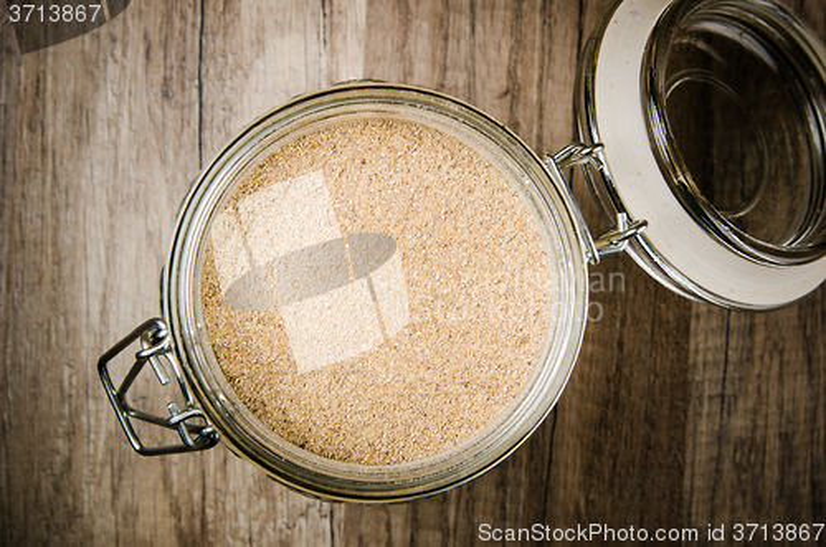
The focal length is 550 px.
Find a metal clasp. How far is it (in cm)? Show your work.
Position in the image: (177, 417)
Edges: (126, 337), (185, 451)
Size in pixels = √((185 - 126)² + (451 - 337)²) = 128 px
Real size ≈ 3.4 cm
Depth = focal length × real size / size in pixels = 550 × 3.4 / 128 = 14.6 cm
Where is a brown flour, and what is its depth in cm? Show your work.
Position in the image: (384, 291)
Edges: (208, 252), (545, 331)
Size in pixels = √((545 - 208)² + (331 - 252)²) = 346 px
Real size ≈ 8.1 cm
Depth = focal length × real size / size in pixels = 550 × 8.1 / 346 = 12.9 cm
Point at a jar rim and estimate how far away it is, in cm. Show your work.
Position in the image: (301, 460)
Edges: (185, 202), (545, 413)
Size in pixels = √((545 - 185)² + (413 - 202)²) = 417 px
Real size ≈ 10.1 cm
Depth = focal length × real size / size in pixels = 550 × 10.1 / 417 = 13.3 cm
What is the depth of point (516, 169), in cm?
13.7
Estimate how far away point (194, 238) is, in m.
0.128
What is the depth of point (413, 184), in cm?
12.8
